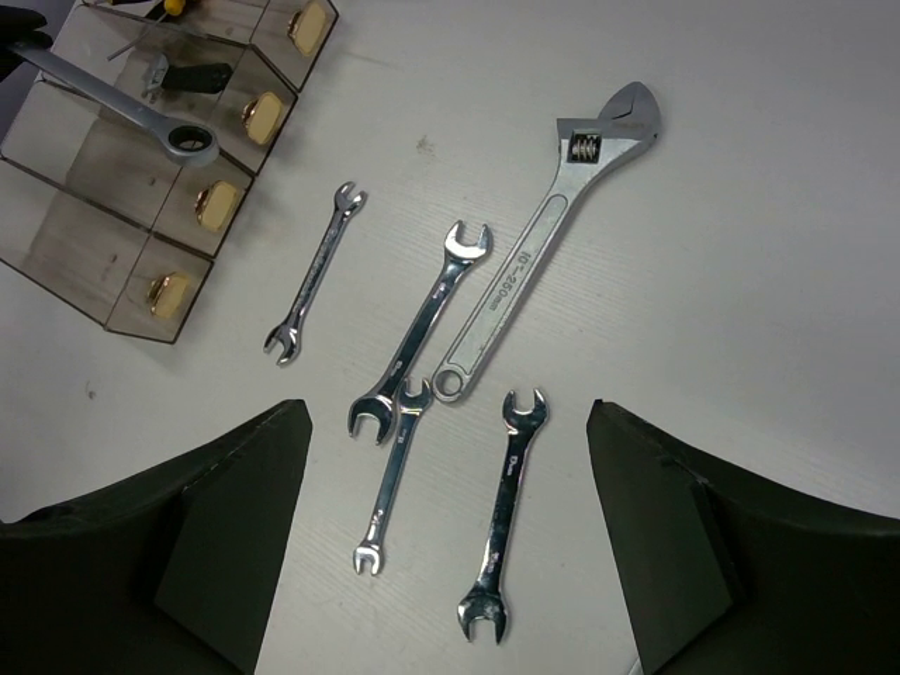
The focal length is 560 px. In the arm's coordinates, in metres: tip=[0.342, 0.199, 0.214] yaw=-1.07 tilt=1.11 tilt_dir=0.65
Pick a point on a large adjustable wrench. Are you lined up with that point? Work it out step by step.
Large adjustable wrench: at (518, 274)
Where the gripper would land, going straight down: (553, 442)
Error right in the picture ≈ -0.017 m
Error up in the picture ≈ 0.110 m
Picture right, in the arm's axes = (cos(yaw), sin(yaw)) = (cos(-1.07), sin(-1.07)) = (0.480, -0.877)
Picture up, in the arm's axes = (-sin(yaw), cos(yaw)) = (0.877, 0.480)
Move = error right × picture right + error up × picture up = -0.017 × (0.480, -0.877) + 0.110 × (0.877, 0.480) = (0.088, 0.068) m
Goal = tip + move = (0.342, 0.199) + (0.088, 0.068) = (0.430, 0.267) m
Distance to move = √(0.088² + 0.068²) = 0.111 m
Lined up (within 0.02 m)? 0.111 ≥ 0.02, so no
